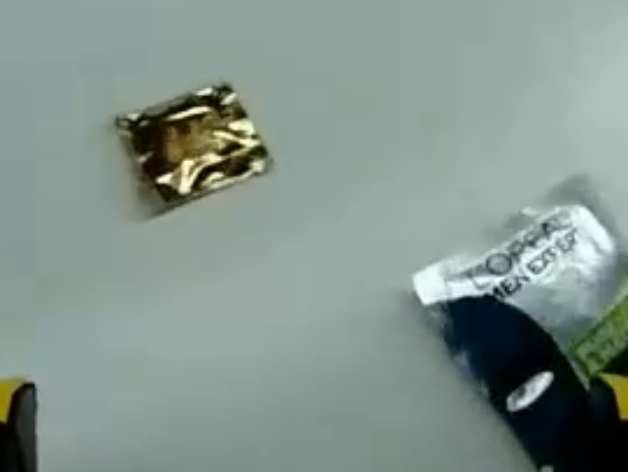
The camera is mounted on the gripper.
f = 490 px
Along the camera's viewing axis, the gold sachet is 229 millimeters out.
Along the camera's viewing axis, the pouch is 175 millimeters out.
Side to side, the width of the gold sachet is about 61 millimeters.
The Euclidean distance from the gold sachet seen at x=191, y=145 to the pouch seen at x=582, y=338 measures 197 millimeters.
